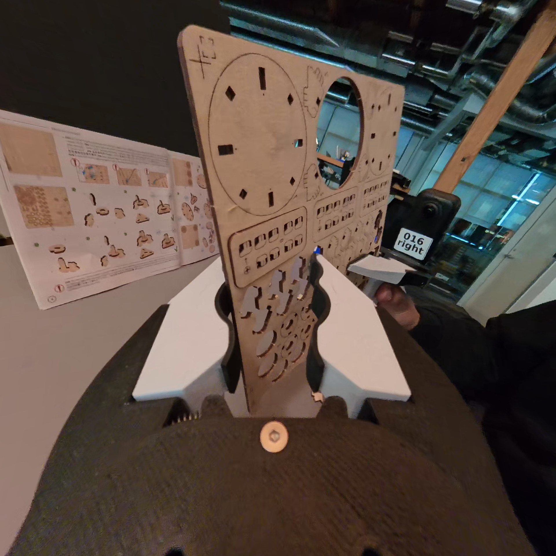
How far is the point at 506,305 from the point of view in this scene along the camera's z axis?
2814 millimetres

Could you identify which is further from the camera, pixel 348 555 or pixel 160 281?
pixel 160 281

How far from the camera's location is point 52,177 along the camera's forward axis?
8.67 inches

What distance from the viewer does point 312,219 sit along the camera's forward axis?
0.440 ft

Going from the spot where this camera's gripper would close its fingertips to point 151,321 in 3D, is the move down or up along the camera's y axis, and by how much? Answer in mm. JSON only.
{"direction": "down", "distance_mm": 30}

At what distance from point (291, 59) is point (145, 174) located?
10.82 inches

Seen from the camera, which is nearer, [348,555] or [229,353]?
[348,555]

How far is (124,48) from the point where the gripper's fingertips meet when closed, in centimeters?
34.1

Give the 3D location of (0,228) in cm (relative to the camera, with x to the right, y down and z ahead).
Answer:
(-35.4, -6.3, 29.8)

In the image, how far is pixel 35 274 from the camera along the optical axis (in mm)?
218

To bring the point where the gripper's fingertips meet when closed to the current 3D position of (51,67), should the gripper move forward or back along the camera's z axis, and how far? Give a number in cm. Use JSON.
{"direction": "forward", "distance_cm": 6.6}

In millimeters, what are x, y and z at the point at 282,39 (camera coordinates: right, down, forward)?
(94, -4674, 4577)

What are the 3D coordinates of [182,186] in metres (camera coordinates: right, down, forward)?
(-0.147, -0.141, 0.358)

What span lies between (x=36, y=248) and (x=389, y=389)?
30.3cm

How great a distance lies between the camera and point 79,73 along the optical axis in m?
0.238

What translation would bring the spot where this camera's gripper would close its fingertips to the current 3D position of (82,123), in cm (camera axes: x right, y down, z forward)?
(-20.3, -14.6, 8.9)

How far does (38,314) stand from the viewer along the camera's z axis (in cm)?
21.8

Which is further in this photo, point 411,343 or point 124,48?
point 124,48

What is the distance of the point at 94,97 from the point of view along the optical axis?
0.251m

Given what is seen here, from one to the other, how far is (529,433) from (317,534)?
16.64 inches

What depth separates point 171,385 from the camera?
6.4cm

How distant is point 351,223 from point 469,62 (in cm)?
482.5

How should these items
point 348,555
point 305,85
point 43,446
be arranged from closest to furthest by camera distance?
1. point 348,555
2. point 305,85
3. point 43,446

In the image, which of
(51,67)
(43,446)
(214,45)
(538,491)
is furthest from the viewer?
(538,491)

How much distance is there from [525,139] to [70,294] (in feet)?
20.694

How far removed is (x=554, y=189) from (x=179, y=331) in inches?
179.80

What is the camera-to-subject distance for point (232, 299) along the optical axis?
10.3 cm
